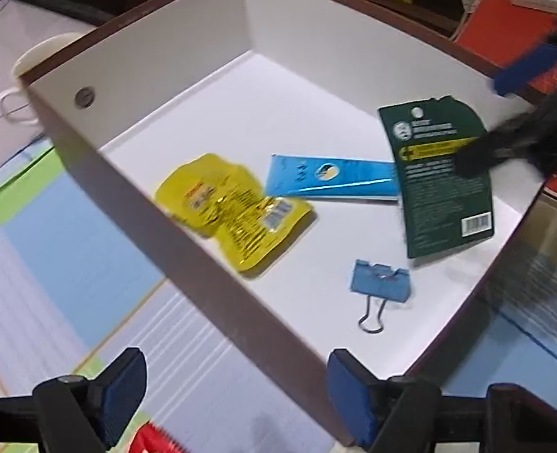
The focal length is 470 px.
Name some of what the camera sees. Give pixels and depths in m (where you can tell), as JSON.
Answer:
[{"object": "yellow snack packet", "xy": [229, 211], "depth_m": 0.352}, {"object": "blue binder clip", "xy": [378, 284], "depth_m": 0.327}, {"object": "white mug", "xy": [41, 53]}, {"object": "white box", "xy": [246, 32], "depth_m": 0.473}, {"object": "dark green card packet", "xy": [438, 177], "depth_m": 0.323}, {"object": "blue sachet", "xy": [330, 177], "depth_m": 0.374}]

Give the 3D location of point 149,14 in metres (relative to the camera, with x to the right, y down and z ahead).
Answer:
(-0.109, -0.186, 0.370)

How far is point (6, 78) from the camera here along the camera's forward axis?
0.520 m

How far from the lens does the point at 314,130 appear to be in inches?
16.64

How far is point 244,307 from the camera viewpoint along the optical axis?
22.8cm

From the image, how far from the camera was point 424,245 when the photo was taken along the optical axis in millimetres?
325

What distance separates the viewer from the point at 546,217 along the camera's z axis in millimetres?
363

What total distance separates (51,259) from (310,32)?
1.008 ft

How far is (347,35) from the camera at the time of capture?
383 mm

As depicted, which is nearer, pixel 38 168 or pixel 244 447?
pixel 244 447

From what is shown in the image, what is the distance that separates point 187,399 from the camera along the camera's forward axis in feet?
0.953

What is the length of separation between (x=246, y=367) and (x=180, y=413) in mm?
54

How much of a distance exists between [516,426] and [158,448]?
234 mm

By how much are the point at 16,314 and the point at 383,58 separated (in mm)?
367

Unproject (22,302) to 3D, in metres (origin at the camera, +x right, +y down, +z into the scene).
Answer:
(-0.205, 0.060, 0.333)

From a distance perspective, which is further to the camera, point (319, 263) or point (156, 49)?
point (156, 49)

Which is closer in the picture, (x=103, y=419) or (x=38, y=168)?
(x=103, y=419)

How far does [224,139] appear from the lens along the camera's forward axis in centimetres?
42.0
